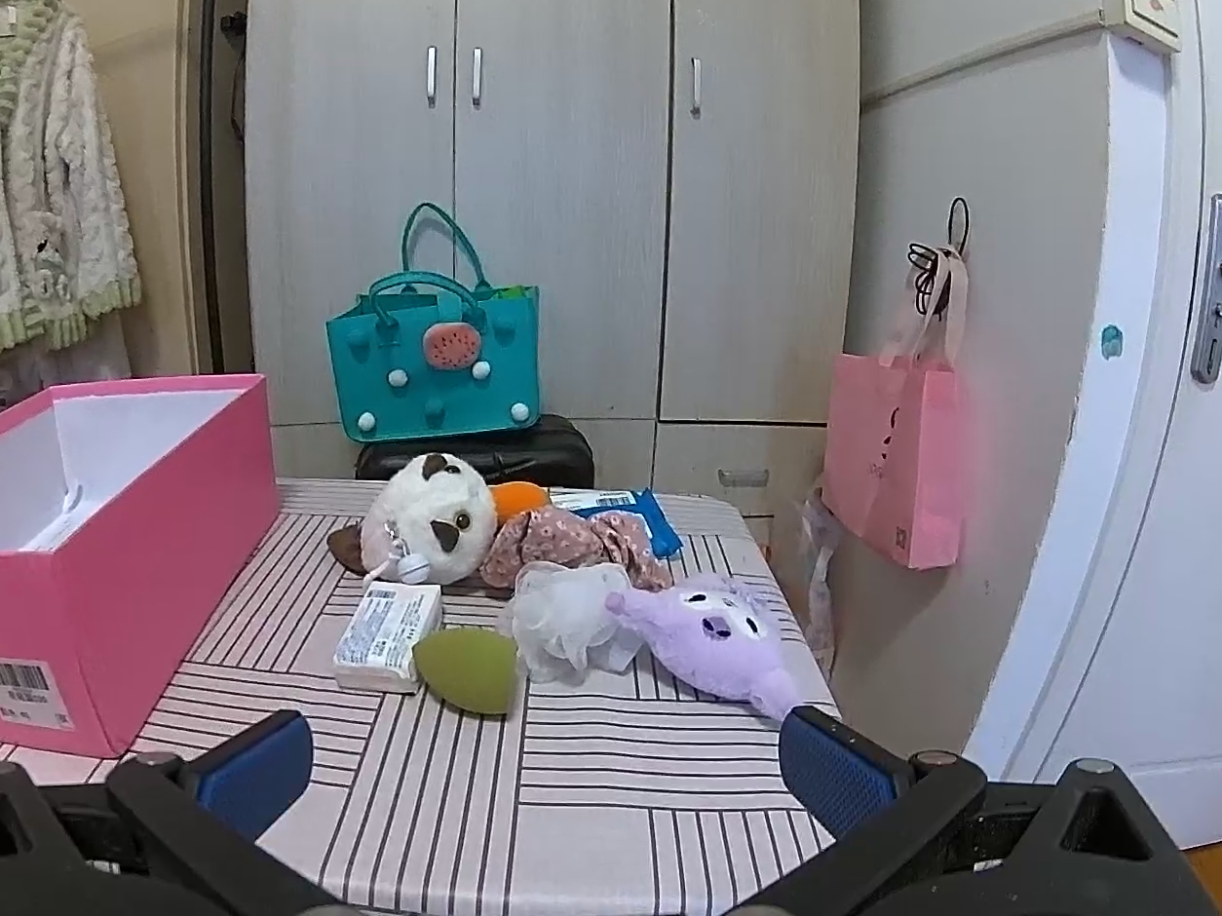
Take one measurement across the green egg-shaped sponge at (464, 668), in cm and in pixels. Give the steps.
Actual size ≈ 4.1 cm
Edge pixels: (461, 712), (467, 627)
Apparent size = √((467 − 461)² + (712 − 627)²) = 85 px
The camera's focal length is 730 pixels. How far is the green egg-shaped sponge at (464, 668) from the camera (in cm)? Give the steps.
Depth = focal length × actual size / apparent size = 730 × 4.1 / 85 = 35.2 cm
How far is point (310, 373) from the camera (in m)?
1.195
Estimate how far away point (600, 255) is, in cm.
114.5
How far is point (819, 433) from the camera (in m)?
1.315
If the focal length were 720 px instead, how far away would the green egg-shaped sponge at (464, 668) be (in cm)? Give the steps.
Depth = focal length × actual size / apparent size = 720 × 4.1 / 85 = 34.7 cm
